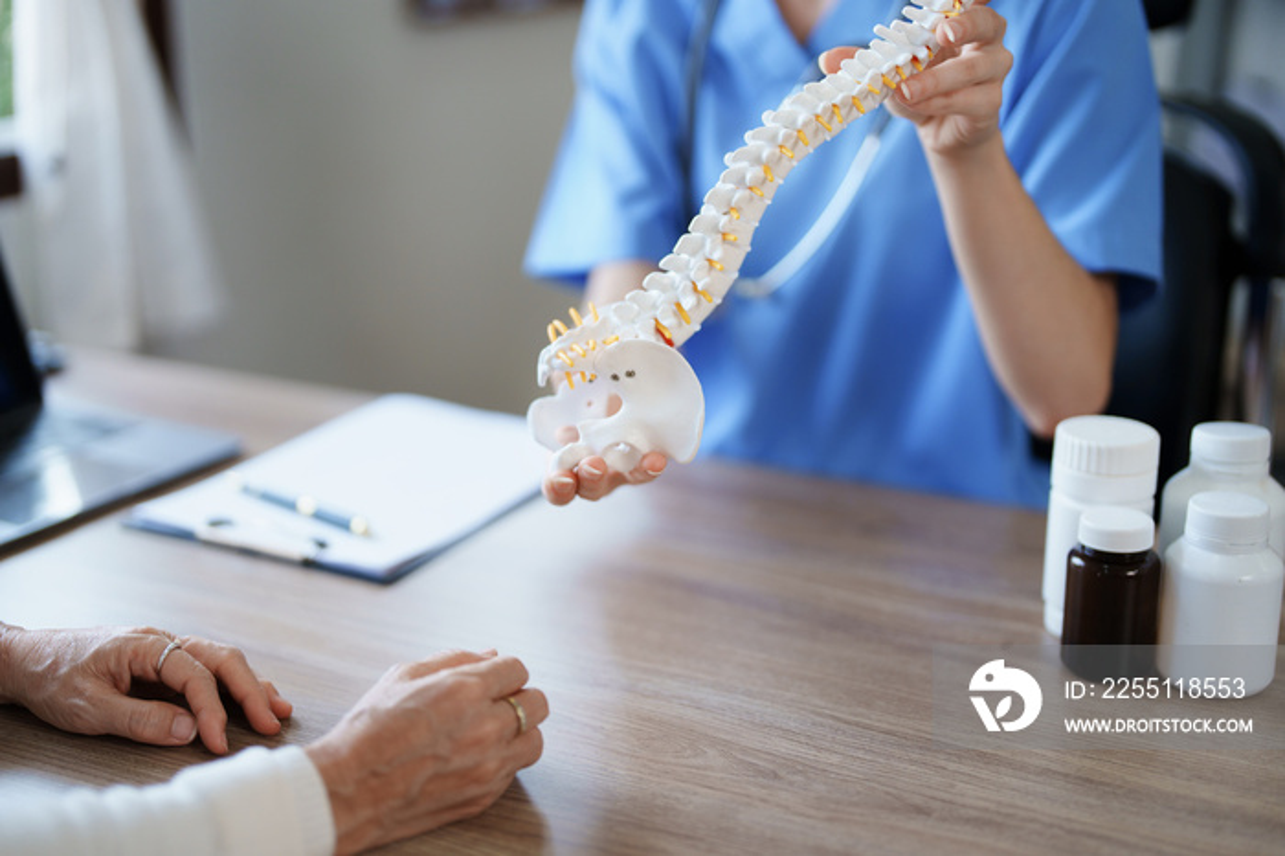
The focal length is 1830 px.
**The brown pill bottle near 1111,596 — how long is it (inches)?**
3.6 inches end to end.

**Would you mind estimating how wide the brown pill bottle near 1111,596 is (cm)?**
I'd estimate 4.9 centimeters.

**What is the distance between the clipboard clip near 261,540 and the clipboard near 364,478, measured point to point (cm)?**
It comes to 12.0 centimeters.

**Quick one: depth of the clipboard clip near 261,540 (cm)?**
Depth: 116.0 centimeters.

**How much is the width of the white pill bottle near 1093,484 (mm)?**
About 59 millimeters.

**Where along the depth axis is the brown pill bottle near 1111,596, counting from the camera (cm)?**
97.5 centimeters.

